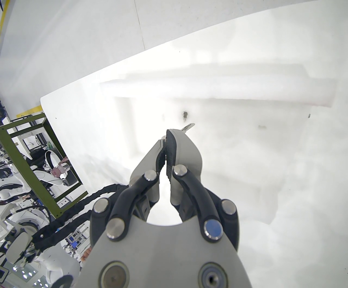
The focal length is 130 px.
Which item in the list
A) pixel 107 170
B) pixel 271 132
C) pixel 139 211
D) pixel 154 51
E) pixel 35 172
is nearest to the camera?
pixel 139 211

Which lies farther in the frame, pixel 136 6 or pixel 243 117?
pixel 136 6

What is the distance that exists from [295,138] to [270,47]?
0.093 metres

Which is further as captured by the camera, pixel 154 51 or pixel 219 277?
pixel 154 51

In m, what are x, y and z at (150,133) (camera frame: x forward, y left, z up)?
(0.230, 0.031, 0.010)

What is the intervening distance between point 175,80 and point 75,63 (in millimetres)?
1463

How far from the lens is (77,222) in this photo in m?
0.287

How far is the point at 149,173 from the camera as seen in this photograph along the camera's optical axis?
0.281 feet

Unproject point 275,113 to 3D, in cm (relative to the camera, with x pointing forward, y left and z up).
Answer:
(12.2, -10.7, 2.6)

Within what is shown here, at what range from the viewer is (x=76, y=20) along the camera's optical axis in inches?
37.52

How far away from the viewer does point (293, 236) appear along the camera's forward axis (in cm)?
18.1

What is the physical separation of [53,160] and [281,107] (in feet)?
8.648

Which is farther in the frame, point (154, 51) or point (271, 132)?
point (154, 51)

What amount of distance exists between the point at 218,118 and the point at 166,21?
787 mm

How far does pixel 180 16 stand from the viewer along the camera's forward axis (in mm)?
618

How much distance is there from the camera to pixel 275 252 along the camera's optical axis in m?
0.214

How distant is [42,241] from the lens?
0.792ft

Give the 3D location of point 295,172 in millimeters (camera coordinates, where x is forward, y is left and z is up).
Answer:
(144, -154, -40)

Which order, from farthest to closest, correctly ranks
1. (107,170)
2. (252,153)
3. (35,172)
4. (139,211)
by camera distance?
(35,172), (107,170), (252,153), (139,211)

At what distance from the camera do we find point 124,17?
752mm

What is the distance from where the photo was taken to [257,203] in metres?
0.192

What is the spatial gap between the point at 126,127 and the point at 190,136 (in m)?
0.111

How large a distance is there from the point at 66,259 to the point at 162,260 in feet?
2.437
